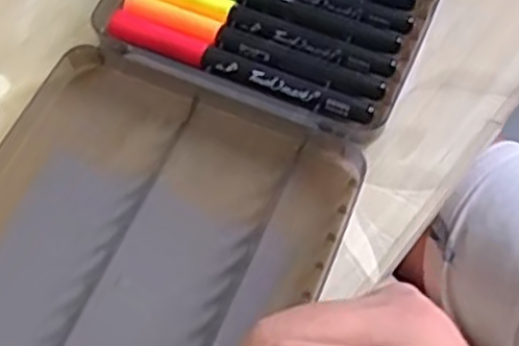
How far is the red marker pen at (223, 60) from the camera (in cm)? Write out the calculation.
Edge pixels: (110, 20), (370, 121)
True size across the view ≈ 13.1 cm
Apparent size = √((370 - 110)² + (121 - 20)²) = 279 px
Focal length ≈ 780 px
Depth = focal length · true size / apparent size = 780 · 13.1 / 279 = 36.6 cm
